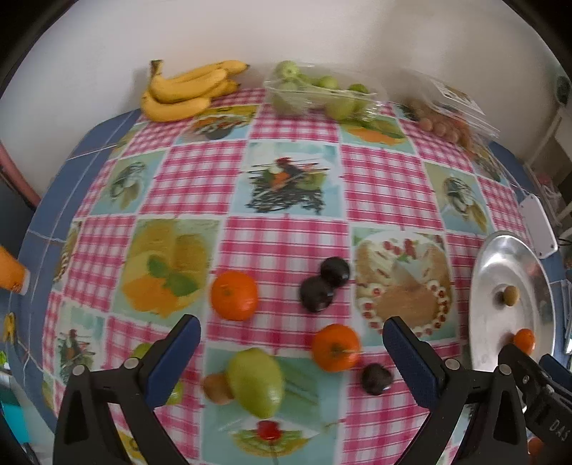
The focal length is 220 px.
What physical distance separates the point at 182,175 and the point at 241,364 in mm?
231

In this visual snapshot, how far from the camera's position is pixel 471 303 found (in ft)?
0.466

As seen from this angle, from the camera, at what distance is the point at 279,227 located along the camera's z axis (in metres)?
0.210

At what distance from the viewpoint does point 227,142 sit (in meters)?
0.265

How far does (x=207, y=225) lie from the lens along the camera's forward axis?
21.2 cm

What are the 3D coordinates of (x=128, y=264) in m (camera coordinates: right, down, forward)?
(-0.176, 0.014, 0.194)

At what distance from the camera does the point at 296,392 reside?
0.487 feet

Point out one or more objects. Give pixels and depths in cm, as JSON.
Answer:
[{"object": "checked tablecloth", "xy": [286, 186], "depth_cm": 23.3}, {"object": "green pear", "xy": [256, 382], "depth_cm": 12.4}]

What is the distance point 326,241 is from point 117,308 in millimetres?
228

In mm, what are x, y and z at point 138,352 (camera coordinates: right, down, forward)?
(-120, 79, 130)

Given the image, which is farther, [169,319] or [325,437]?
[169,319]

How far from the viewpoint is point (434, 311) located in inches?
6.81

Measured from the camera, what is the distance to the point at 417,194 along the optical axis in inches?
9.07

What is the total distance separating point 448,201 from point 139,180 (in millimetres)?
421

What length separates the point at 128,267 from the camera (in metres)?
0.193

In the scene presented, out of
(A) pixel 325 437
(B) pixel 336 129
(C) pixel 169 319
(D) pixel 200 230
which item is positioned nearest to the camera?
(A) pixel 325 437

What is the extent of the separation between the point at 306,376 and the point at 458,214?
0.852 feet
